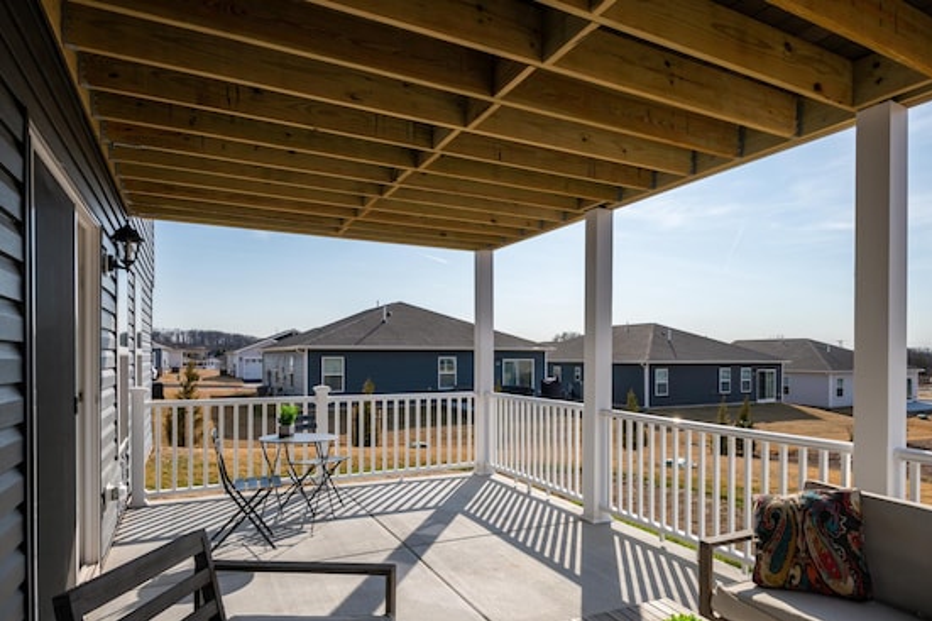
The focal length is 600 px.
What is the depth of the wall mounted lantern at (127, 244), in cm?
462.5
